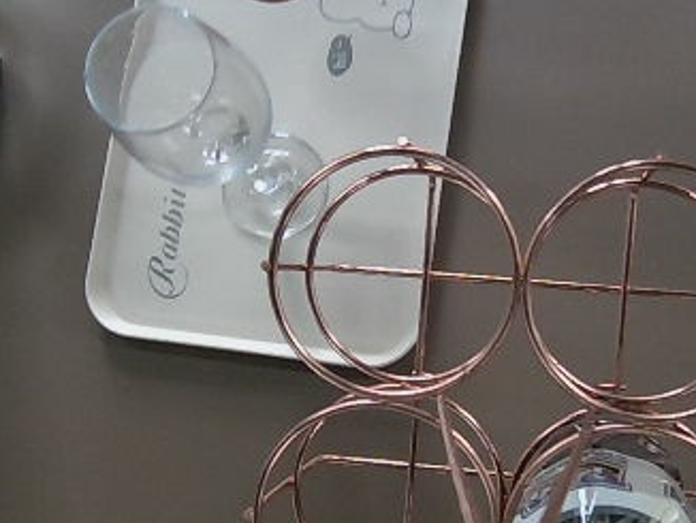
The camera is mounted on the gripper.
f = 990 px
**The spot at (293,65): less than 30 cm from camera?**
no

**From where this photo was taken, how far away is the spot at (92,195)? [centimeters]**
66.9 cm

**the depth at the spot at (613,141)? [centimeters]**
60.7 cm

**Compute the depth of the spot at (129,334) in camera coordinates. [centimeters]**
63.4 cm

**How far is the spot at (62,114) from the spot at (613,141)? [centimeters]**
36.2 cm

**Estimate how far from the lens the spot at (398,442) is. [centimeters]**
59.8 cm

**How far is the spot at (62,114) from where the picture was taken? [centimeters]**
68.4 cm

